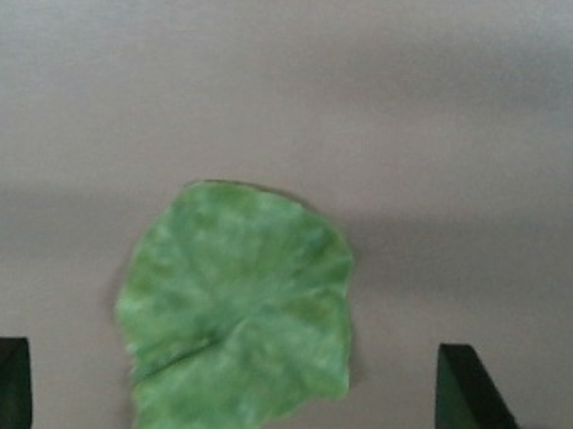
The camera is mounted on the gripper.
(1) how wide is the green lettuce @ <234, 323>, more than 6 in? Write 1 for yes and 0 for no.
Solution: 0
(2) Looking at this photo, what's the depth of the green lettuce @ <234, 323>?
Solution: 11.8 in
